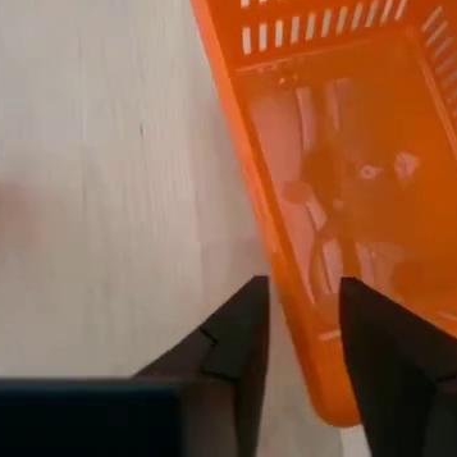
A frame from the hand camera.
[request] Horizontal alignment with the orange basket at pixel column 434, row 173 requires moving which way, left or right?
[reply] Right, I think.
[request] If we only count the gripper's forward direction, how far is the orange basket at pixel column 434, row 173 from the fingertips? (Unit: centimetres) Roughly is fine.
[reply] Roughly 8 cm ahead of the tips.
